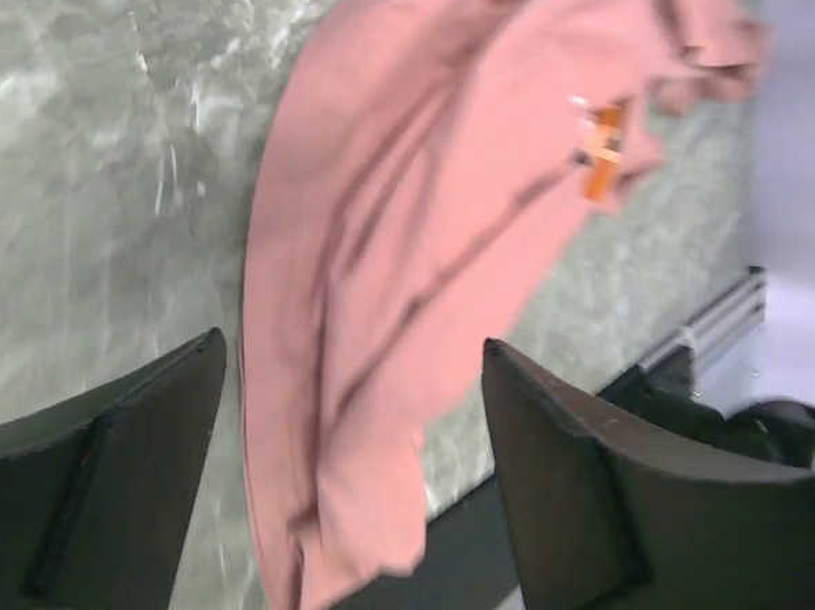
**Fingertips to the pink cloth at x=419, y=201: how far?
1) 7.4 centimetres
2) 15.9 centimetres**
2

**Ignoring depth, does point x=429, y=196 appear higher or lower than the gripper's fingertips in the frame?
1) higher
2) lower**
1

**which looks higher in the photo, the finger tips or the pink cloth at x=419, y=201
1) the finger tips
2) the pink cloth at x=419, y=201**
2

